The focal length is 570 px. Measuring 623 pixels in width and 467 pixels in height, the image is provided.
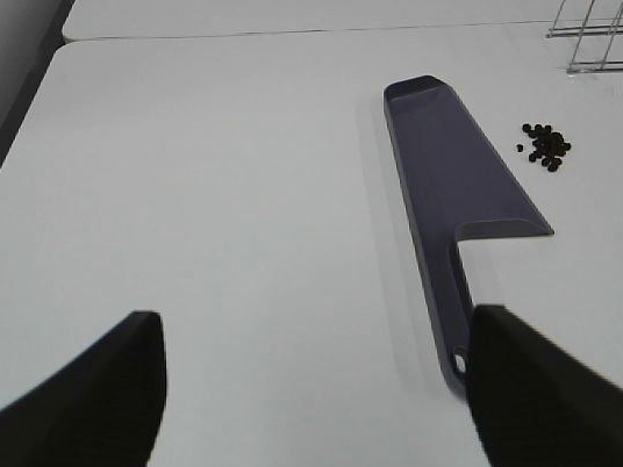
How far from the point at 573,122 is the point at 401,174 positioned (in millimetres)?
196

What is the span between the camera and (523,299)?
1.431 ft

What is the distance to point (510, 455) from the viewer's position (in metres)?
0.103

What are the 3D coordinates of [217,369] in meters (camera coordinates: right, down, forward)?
(-0.064, 0.094, 0.404)

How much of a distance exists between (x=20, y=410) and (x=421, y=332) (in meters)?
0.359

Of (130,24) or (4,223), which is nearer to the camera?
(4,223)

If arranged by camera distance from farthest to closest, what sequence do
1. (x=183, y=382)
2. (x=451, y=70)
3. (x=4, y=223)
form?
(x=451, y=70) > (x=4, y=223) > (x=183, y=382)

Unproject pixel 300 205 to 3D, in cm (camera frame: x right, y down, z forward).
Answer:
(-1.0, -2.5, 50.4)

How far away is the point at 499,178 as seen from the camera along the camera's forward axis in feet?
1.697

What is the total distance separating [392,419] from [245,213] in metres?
0.213

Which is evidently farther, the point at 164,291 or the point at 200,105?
the point at 200,105

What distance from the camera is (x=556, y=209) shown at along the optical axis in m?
0.496

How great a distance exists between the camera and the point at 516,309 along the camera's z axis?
0.430 metres

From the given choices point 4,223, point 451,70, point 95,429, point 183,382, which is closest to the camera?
point 95,429

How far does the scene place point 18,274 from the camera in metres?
0.463

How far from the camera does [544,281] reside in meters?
0.446

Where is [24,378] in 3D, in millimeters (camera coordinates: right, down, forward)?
(-196, 99, 405)

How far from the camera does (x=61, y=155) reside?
55.3 centimetres

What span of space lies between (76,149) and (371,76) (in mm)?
318

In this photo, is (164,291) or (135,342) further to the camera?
(164,291)

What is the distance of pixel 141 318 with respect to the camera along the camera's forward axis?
11.1 cm

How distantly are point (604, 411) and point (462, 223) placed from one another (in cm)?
41.2
